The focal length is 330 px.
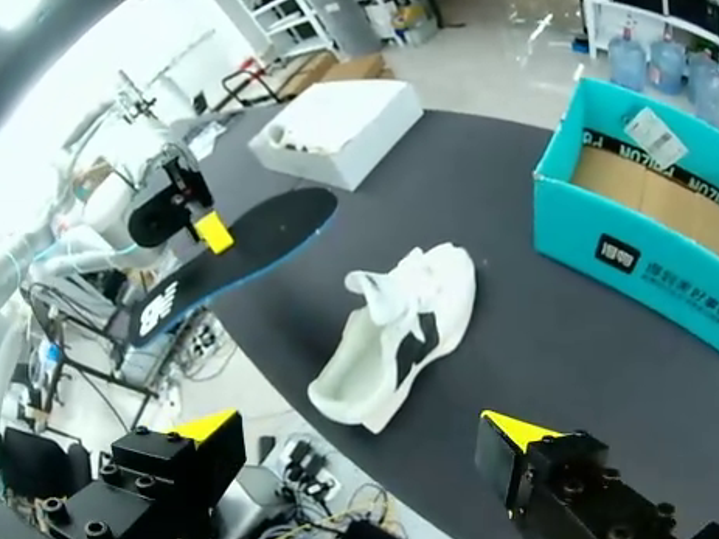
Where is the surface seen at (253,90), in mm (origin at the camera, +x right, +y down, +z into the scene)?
(-1600, -2771, 4340)

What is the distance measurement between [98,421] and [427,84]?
397.5 centimetres

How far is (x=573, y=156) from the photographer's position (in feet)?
1.477

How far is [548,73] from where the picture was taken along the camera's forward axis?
1.867m

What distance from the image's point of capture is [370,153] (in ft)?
2.225

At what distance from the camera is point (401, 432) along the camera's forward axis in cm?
39.9

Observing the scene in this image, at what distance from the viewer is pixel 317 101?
2.889 ft

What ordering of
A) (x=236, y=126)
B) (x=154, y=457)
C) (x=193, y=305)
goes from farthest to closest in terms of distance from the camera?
(x=236, y=126) → (x=193, y=305) → (x=154, y=457)

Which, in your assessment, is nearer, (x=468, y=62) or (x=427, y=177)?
(x=427, y=177)

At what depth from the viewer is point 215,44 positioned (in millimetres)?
3589

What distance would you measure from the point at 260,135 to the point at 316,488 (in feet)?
3.757

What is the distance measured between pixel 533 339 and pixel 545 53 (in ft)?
9.519

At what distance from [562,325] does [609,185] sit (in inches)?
10.89

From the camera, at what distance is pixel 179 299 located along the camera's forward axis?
0.913 ft

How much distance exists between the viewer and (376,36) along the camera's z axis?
3081 millimetres

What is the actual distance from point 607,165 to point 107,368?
295.4 cm

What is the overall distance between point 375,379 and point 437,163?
1.481 feet

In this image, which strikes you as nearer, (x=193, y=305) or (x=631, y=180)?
(x=193, y=305)

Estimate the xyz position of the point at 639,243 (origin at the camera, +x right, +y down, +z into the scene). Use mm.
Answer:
(314, -40, 272)

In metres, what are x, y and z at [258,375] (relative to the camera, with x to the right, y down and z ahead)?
(-0.502, 0.514, 1.515)

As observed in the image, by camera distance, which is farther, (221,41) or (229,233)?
(221,41)

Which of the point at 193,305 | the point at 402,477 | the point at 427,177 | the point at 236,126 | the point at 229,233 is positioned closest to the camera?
the point at 193,305

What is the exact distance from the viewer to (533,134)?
1.876 ft
